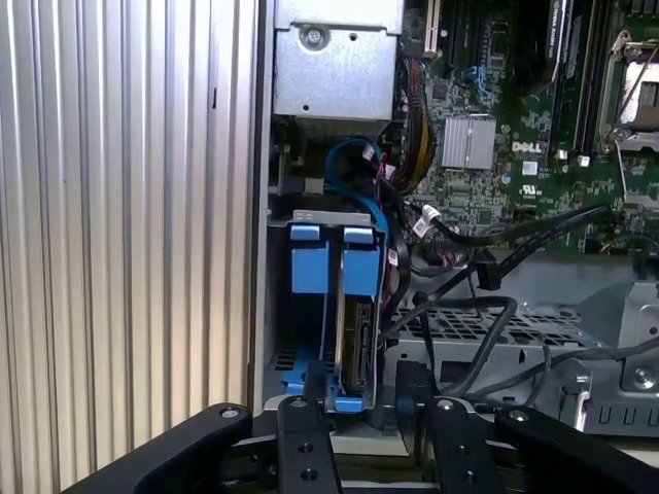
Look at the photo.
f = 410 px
In camera coordinates, the seated disk at 357,343 has a depth of 24.9 cm.
distance from the spot at 384,178 to the seated disk at 357,343 is roughly 11.5 cm
The spot at 164,204 lies at a distance from the spot at 80,67 of about 14.2 cm.
Looking through the camera, the spot at 343,23 is about 20.6 cm away.
